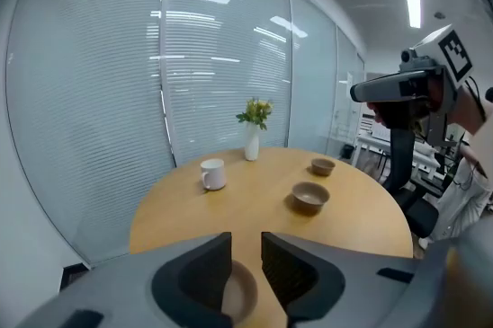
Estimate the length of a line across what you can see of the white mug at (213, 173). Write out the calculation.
Actual size ≈ 7.6 cm
Opposite edges: (201, 175), (224, 173)
Size in pixels = √((224 − 201)² + (175 − 173)²) = 23 px
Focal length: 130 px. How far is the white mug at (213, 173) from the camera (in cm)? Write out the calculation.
Depth = focal length × actual size / size in pixels = 130 × 7.6 / 23 = 43.0 cm
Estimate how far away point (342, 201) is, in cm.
39.2
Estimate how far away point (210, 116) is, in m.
0.870
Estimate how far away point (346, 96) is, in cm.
190.8
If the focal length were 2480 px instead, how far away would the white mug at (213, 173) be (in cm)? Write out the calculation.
Depth = focal length × actual size / size in pixels = 2480 × 7.6 / 23 = 819.5 cm
